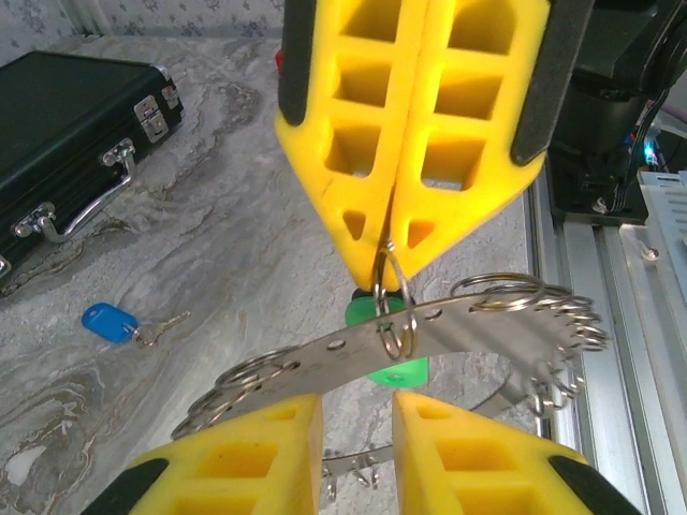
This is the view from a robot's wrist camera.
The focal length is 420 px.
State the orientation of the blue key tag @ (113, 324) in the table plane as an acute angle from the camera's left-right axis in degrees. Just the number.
27

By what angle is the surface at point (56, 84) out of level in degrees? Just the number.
1

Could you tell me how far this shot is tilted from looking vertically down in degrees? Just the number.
41

